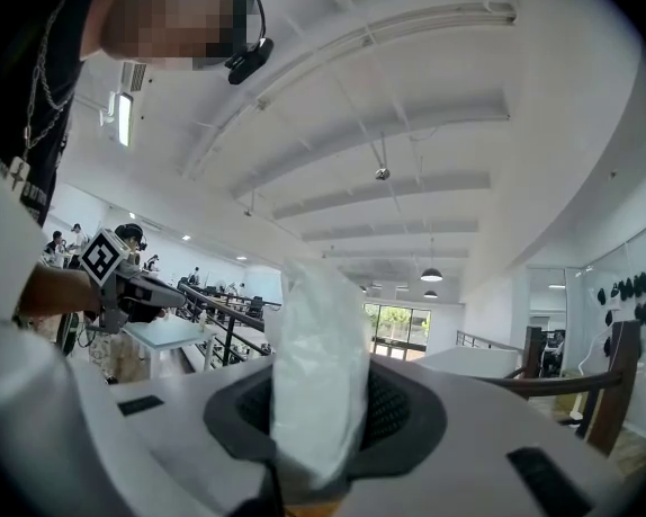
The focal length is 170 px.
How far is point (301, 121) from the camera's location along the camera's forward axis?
2141 millimetres

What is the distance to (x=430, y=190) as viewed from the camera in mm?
2828

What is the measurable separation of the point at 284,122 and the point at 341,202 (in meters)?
2.165

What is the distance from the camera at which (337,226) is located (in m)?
5.344

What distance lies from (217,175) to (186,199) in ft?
4.043

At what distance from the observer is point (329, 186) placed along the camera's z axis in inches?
143.33

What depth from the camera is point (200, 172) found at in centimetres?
322.4

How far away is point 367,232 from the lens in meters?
4.964

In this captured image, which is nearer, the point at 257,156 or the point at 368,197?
the point at 257,156

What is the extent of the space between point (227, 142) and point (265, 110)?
3.594 ft

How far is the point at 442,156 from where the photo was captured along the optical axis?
2.172m

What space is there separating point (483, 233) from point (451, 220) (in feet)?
2.782

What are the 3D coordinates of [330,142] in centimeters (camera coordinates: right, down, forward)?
(10.4, -189.0, 246.0)

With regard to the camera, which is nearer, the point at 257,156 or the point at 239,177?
the point at 257,156

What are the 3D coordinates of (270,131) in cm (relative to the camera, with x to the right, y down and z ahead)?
(-86.7, -206.5, 234.6)

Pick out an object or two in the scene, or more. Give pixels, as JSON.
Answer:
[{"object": "tissue", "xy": [319, 355]}]

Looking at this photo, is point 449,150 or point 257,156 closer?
point 449,150

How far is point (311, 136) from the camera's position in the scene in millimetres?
2411
